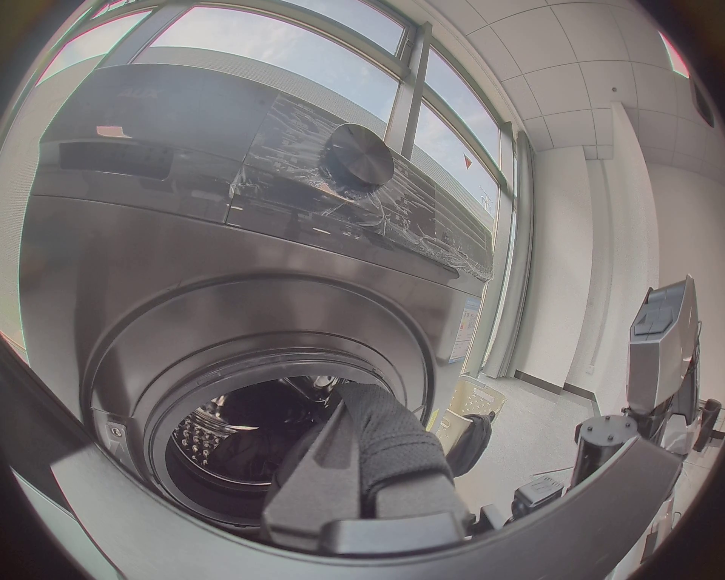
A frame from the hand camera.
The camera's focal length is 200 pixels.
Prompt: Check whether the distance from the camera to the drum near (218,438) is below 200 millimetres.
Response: No

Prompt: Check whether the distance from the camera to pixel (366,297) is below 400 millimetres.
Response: Yes

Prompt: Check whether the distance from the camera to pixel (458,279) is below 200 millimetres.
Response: No

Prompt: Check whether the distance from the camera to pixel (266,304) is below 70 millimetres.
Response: No

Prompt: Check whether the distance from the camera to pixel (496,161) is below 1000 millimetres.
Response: No

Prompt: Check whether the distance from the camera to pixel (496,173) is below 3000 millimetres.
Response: Yes

